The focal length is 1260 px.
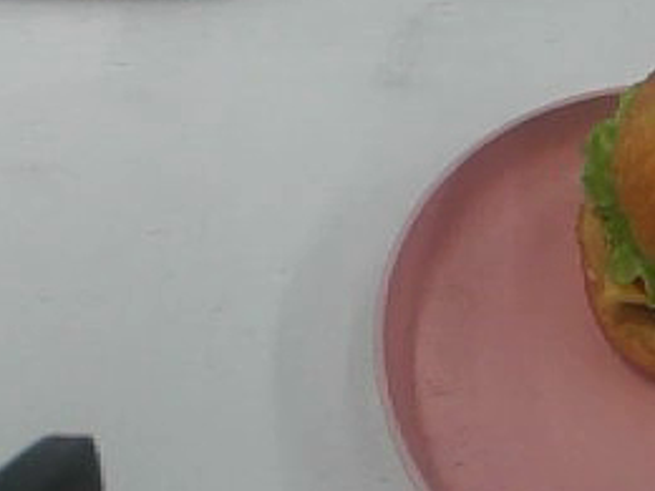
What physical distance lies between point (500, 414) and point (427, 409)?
0.075 ft

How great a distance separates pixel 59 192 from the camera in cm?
47.6

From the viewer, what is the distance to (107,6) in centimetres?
54.1

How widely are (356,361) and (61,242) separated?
0.12 m

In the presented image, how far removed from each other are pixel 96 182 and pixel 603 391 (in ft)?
0.67

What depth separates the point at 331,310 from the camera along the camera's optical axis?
0.43 metres

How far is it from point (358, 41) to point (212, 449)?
0.19m

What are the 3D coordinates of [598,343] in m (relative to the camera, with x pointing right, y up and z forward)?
(0.088, -0.032, 0.406)

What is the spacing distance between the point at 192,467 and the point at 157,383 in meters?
0.03

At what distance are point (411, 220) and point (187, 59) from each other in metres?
0.15

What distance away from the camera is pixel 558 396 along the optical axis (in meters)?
0.40

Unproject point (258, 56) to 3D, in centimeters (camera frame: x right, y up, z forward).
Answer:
(-2.8, 7.7, 51.3)

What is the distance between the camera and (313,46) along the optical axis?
515 mm

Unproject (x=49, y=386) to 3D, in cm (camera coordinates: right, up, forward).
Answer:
(-8.9, -4.5, 42.2)

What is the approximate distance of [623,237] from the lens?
0.37 meters

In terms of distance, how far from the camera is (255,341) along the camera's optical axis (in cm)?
42.5

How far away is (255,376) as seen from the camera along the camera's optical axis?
417 mm

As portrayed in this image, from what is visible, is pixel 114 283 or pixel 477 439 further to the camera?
pixel 114 283

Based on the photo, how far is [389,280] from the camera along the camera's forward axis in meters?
0.40
